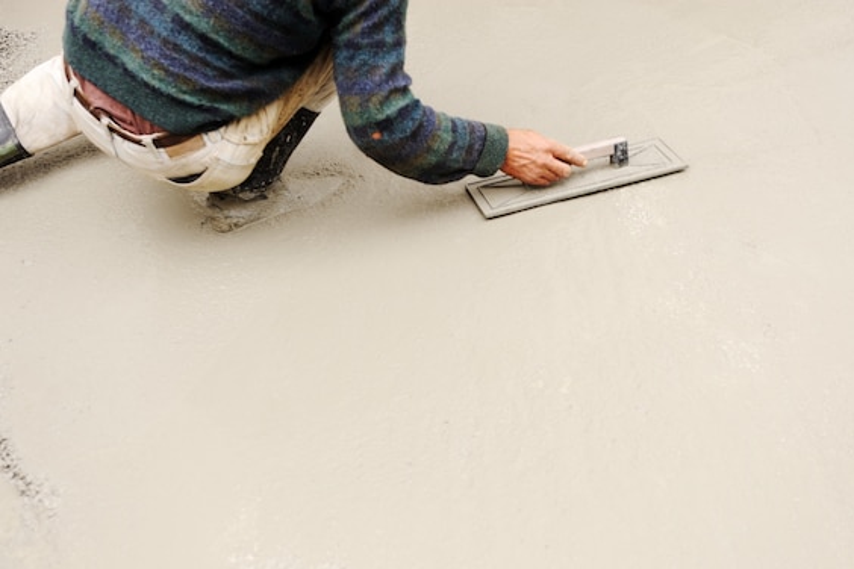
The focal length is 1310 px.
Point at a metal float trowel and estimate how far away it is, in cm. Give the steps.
Location: (582, 180)
Endpoints: (474, 202), (673, 153)
Apparent size = sqrt((673 - 474)^2 + (202 - 153)^2) = 205 px
True size ≈ 43.5 cm
Depth = focal length * true size / apparent size = 1310 * 43.5 / 205 = 278.0 cm
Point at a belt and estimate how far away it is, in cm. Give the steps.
Location: (138, 139)
Endpoints: (73, 96), (197, 149)
Apparent size = sqrt((197 - 73)^2 + (149 - 96)^2) = 135 px
True size ≈ 25.8 cm
Depth = focal length * true size / apparent size = 1310 * 25.8 / 135 = 250.4 cm
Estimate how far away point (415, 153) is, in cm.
253.0
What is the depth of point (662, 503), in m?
2.24
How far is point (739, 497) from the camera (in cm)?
224.0
